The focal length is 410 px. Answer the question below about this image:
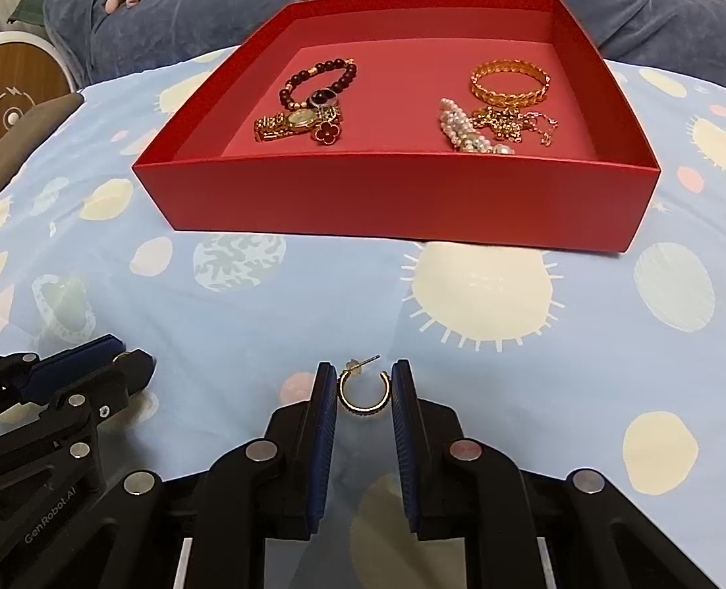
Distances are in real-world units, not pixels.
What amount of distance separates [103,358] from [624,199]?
23.1cm

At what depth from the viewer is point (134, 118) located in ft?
1.023

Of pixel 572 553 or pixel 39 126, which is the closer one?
pixel 572 553

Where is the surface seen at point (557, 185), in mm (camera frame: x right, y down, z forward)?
(73, -40, 135)

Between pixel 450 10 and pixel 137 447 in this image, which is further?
pixel 450 10

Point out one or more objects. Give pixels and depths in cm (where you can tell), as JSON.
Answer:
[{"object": "gold watch", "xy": [295, 123], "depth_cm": 24.2}, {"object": "gold bangle", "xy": [509, 81]}, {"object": "dark bead bracelet", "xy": [317, 80]}, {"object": "red tray", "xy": [395, 199], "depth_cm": 16.1}]

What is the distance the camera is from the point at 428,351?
0.152 metres

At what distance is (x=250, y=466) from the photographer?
2.91 inches

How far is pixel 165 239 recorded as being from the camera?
21.1cm

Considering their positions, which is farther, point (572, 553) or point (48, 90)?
point (48, 90)

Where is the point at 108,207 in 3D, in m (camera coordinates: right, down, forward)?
(-0.179, -0.058, 0.239)

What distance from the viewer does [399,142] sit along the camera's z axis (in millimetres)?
224

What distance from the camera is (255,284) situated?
7.19 inches

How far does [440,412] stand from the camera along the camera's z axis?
0.096 m

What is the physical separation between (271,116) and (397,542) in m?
0.267

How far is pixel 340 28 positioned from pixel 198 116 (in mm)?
177

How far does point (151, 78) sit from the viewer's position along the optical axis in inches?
14.40

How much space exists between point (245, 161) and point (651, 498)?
206mm
